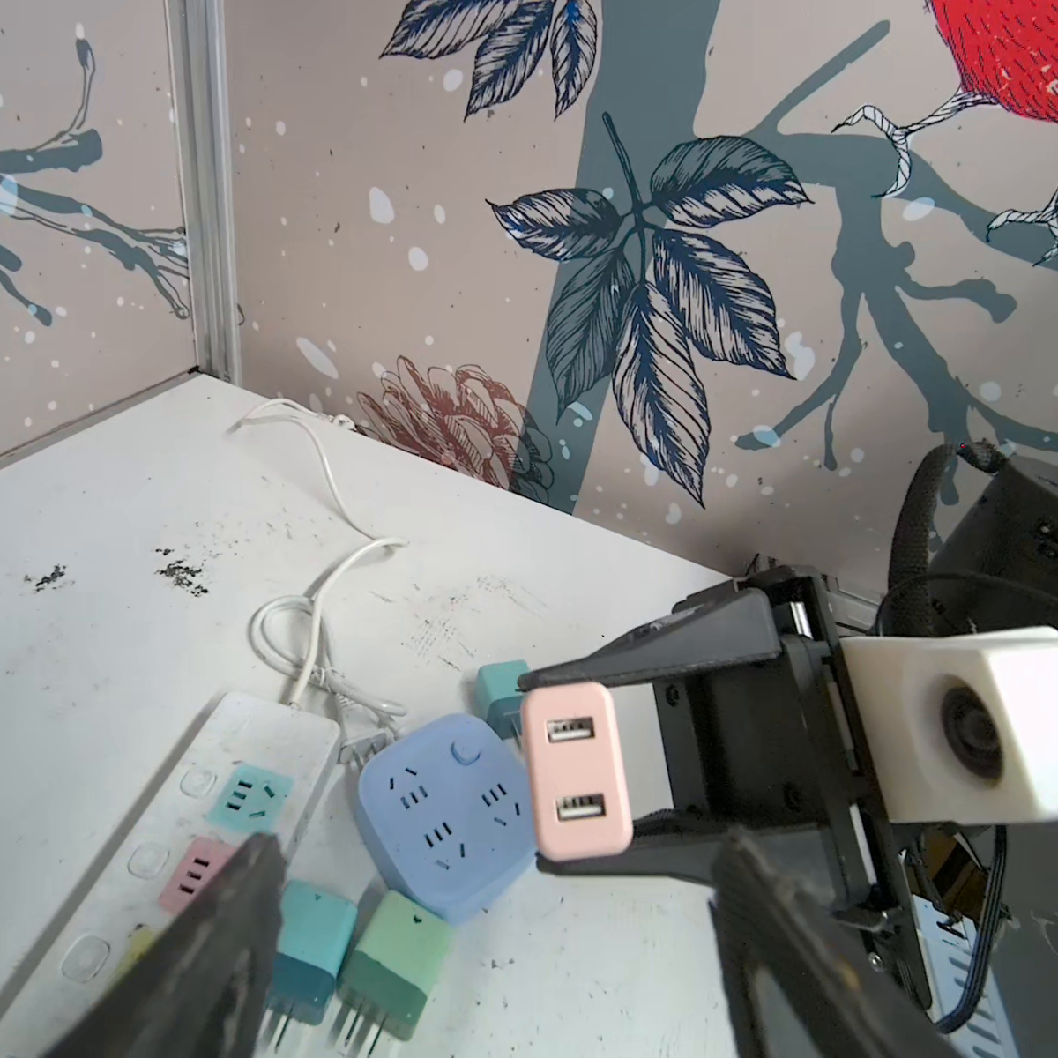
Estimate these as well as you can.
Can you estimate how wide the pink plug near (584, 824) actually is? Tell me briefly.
Maybe 2.5 centimetres.

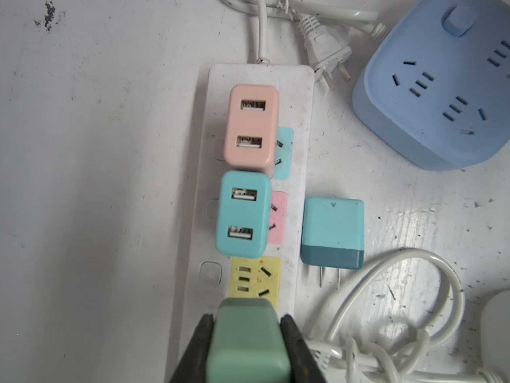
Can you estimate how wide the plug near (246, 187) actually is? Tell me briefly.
Maybe 2.5 centimetres.

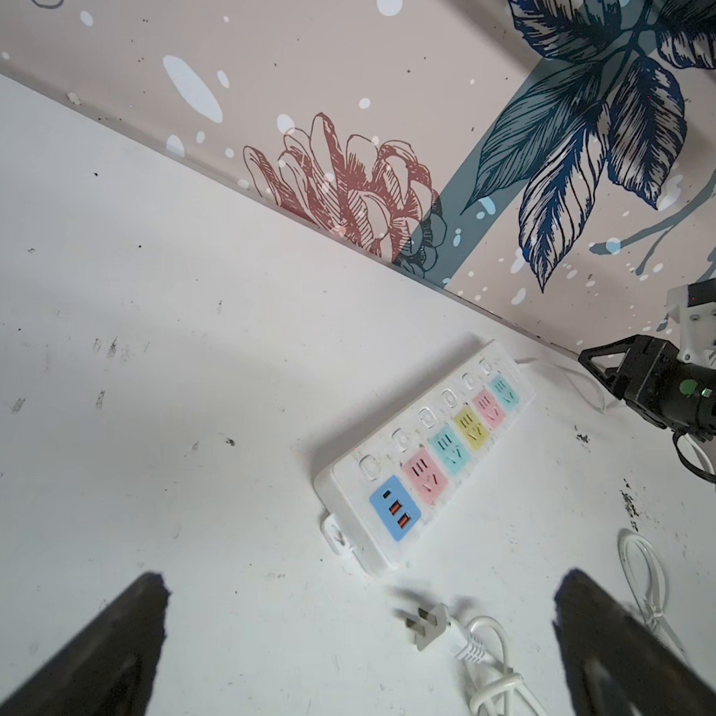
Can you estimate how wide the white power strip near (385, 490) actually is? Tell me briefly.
Maybe 7.5 centimetres.

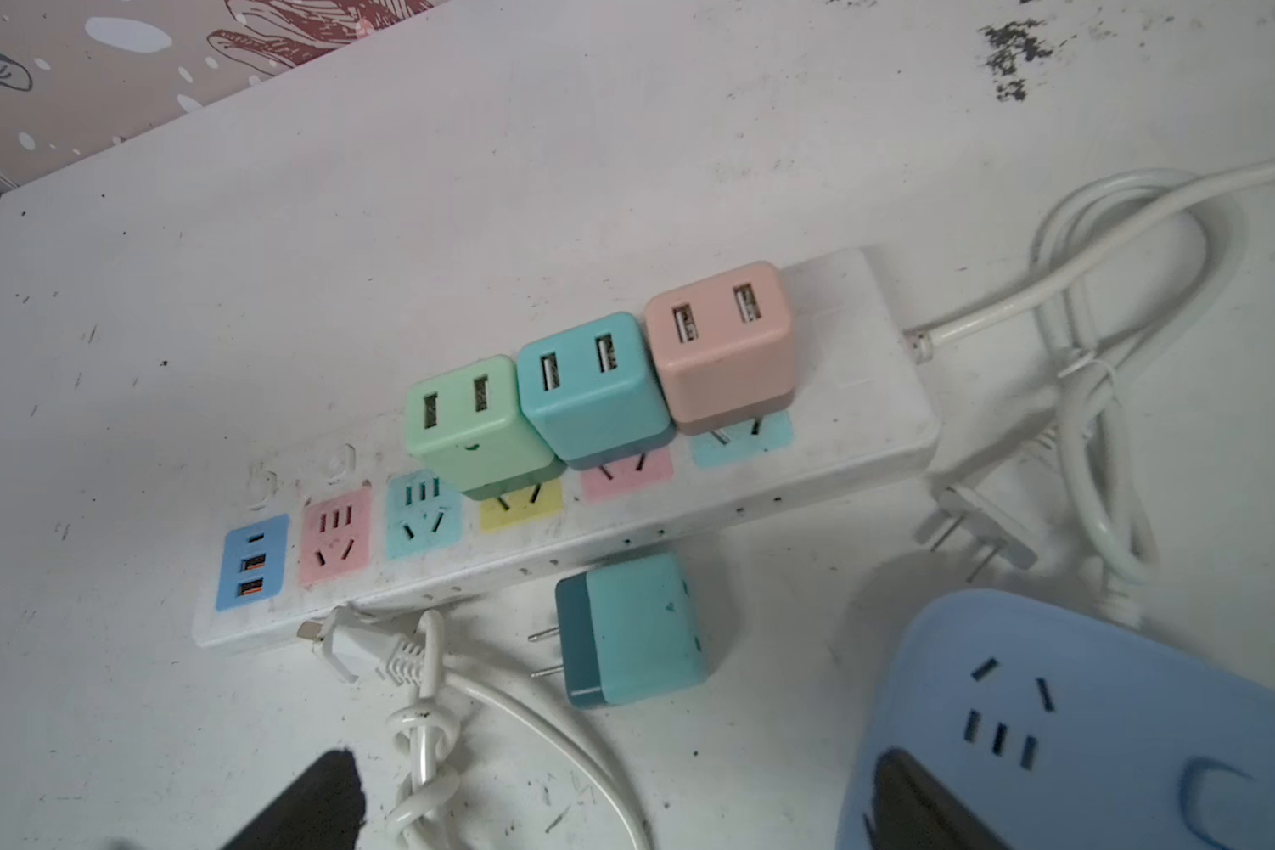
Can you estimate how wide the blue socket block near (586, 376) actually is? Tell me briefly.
Maybe 4.0 centimetres.

